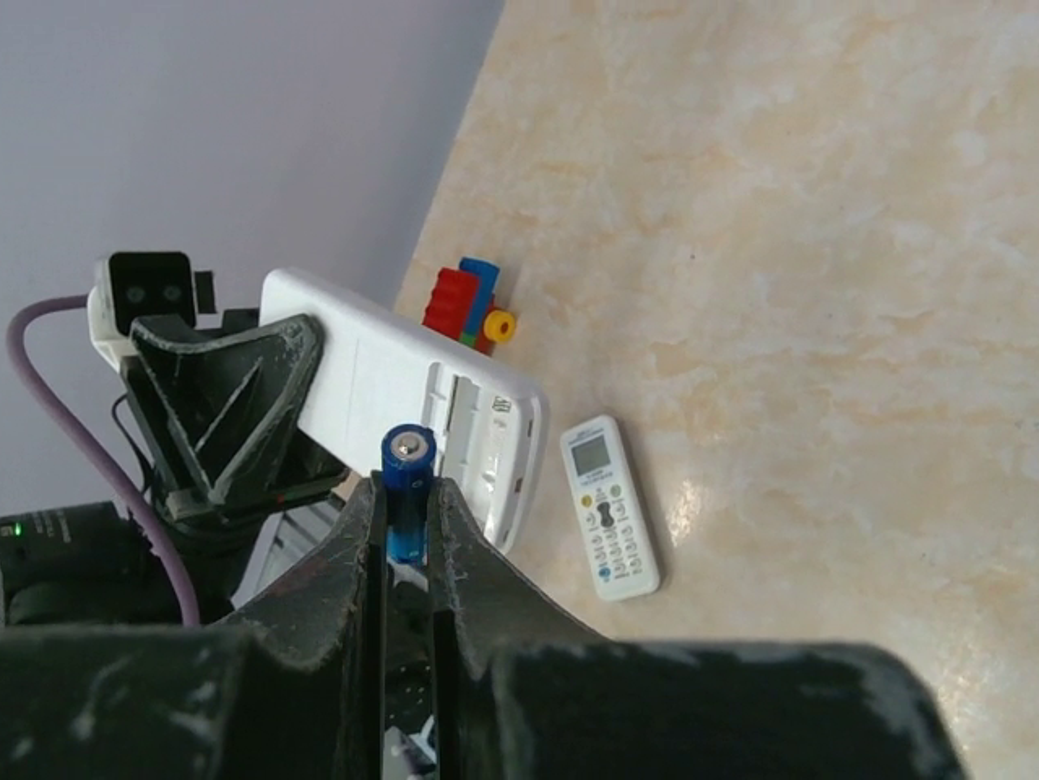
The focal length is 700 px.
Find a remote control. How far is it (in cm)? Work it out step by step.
Pixel: (614, 527)
Edges: (585, 423), (632, 597)
Span in the image = √((632 − 585)² + (597 − 423)²) = 180 px
Real span ≈ 12.9 cm
Distance from the camera = focal length × real span ÷ span in the image = 700 × 12.9 ÷ 180 = 50.2 cm
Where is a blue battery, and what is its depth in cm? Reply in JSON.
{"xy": [408, 442], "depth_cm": 13.6}
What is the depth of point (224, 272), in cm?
68.0
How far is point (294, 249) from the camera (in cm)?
72.0
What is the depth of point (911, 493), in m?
0.40
